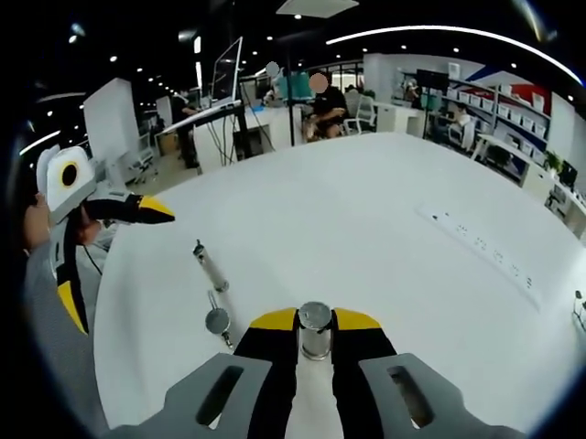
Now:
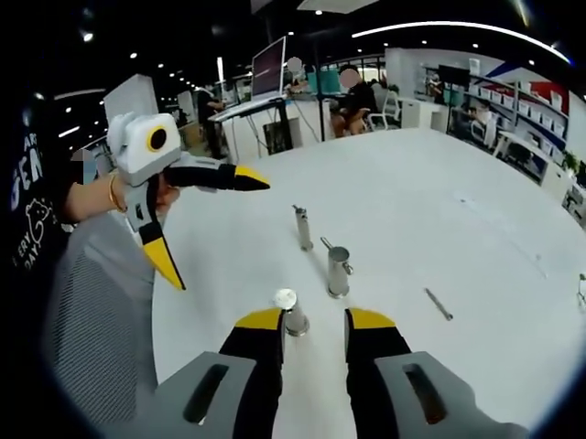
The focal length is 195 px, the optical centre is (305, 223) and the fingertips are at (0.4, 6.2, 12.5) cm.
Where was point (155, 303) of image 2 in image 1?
[96, 335]
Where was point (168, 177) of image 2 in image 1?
[87, 211]
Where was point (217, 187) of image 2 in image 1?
[127, 220]
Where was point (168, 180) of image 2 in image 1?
[88, 213]
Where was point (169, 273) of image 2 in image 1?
[74, 316]
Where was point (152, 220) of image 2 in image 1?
[65, 261]
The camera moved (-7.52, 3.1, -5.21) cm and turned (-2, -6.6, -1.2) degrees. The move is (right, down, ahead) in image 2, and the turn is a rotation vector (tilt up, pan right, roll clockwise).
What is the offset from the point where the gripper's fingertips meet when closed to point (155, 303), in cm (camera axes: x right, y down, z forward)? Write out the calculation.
Match in image 1: (96, 335)
Lens distortion: too large to triangulate
Depth by eye ≈ 20.4 cm
Right of the camera ≈ -22.1 cm
Down from the camera ≈ 11.8 cm
Offset = (right, down, depth) - fingertips = (-22.1, 11.8, 20.4) - (0.4, 6.2, 12.5) = (-22.5, 5.6, 7.9) cm
Between the fingers? no
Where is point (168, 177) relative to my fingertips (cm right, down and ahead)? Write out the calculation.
Match in image 1: (87, 211)
Lens distortion: too large to triangulate
Depth by eye ≈ 19.3 cm
Right of the camera ≈ -17.0 cm
Down from the camera ≈ -5.7 cm
Offset = (right, down, depth) - fingertips = (-17.0, -5.7, 19.3) - (0.4, 6.2, 12.5) = (-17.4, -11.9, 6.8) cm
Between the fingers? no
